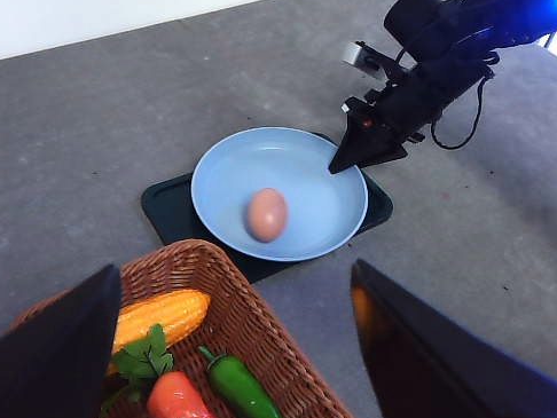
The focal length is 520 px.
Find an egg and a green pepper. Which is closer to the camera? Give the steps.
Egg: at (266, 209), depth ≈ 58.4 cm
Green pepper: at (233, 380), depth ≈ 41.6 cm
Depths: 41.6 < 58.4
Closer to the camera: green pepper
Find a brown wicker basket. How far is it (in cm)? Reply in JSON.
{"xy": [241, 325], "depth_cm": 45.8}
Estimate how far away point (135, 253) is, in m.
0.552
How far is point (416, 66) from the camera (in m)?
0.552
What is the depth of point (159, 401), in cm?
39.7
